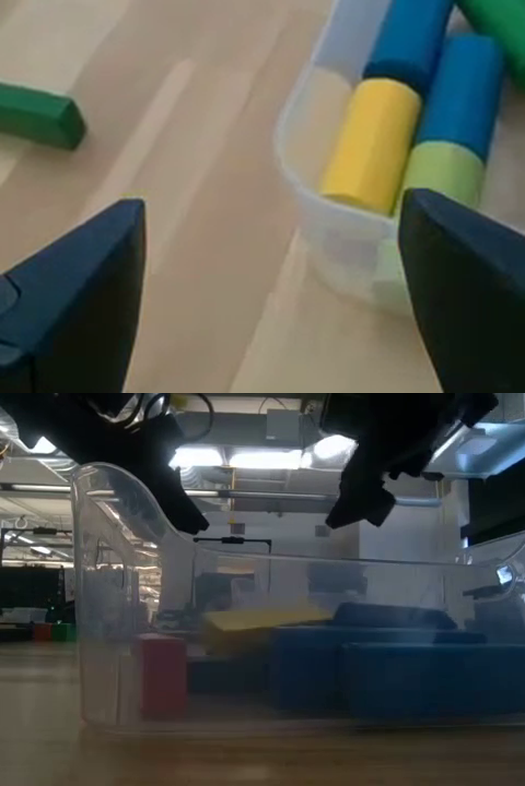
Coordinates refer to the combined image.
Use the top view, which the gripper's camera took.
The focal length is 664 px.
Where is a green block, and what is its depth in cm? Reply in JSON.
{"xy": [12, 111], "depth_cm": 32.7}
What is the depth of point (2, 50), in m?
0.387
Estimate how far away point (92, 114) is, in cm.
34.4
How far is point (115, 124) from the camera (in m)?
0.338
